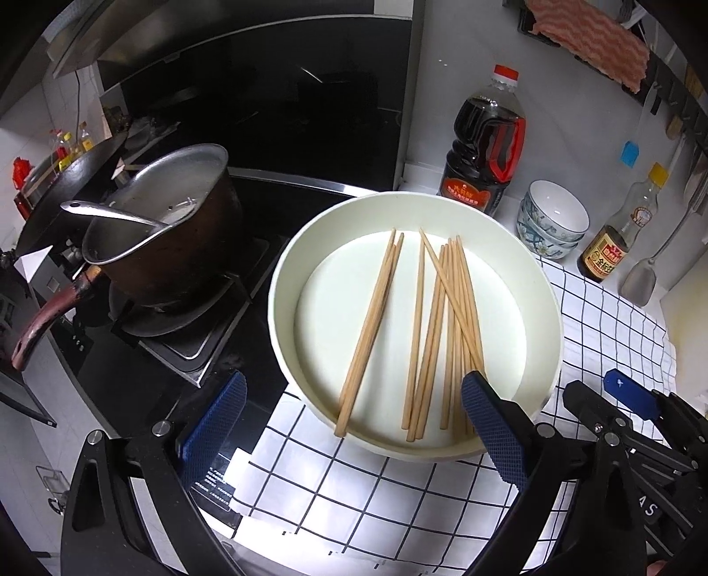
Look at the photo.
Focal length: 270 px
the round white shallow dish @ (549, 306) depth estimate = 237 millimetres
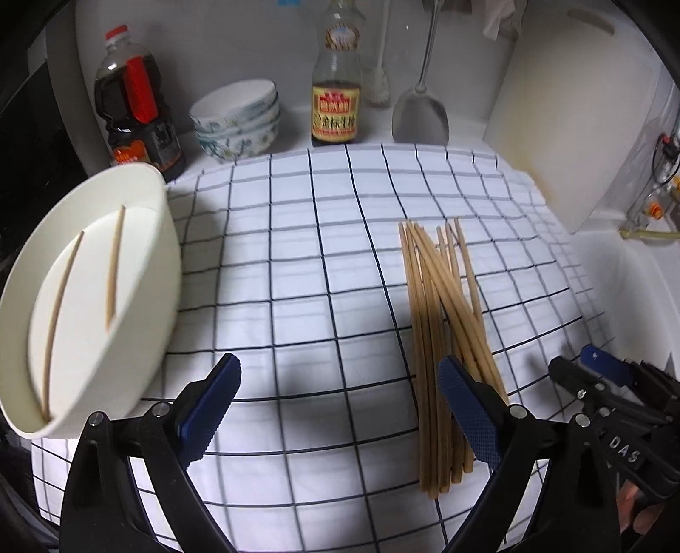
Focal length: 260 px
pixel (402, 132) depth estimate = 314 millimetres
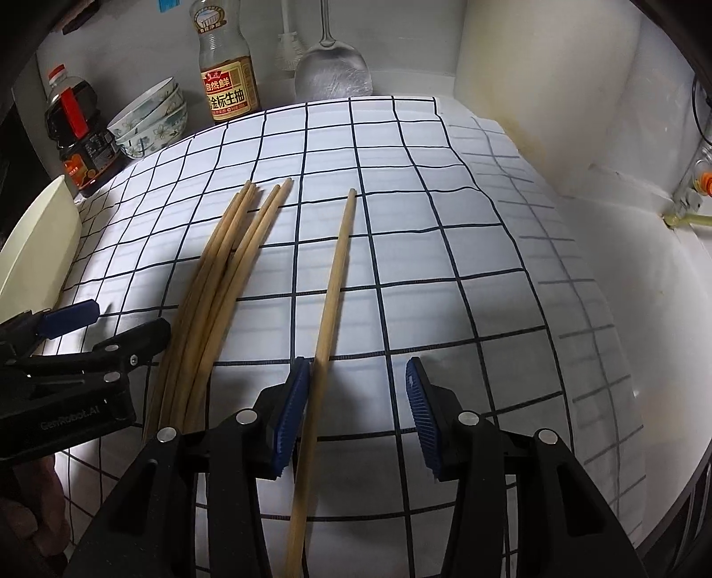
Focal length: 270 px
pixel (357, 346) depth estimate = 135 millimetres
